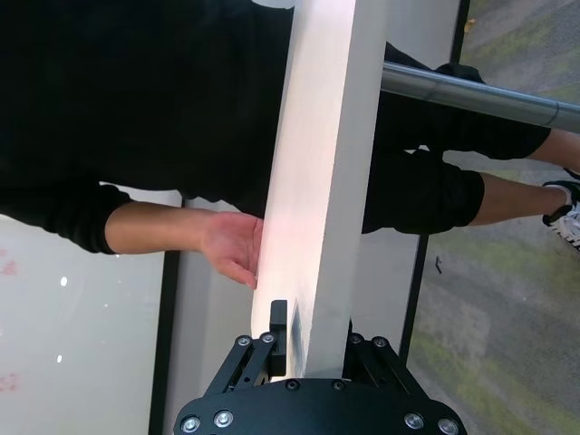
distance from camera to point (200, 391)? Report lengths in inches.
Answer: 55.8 inches
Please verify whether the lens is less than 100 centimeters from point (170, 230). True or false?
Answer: True
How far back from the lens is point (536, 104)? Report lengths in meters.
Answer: 0.362 meters
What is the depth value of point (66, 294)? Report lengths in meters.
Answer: 1.270 meters
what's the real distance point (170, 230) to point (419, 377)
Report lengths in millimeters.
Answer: 1332 millimeters
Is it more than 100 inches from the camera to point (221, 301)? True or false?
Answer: False
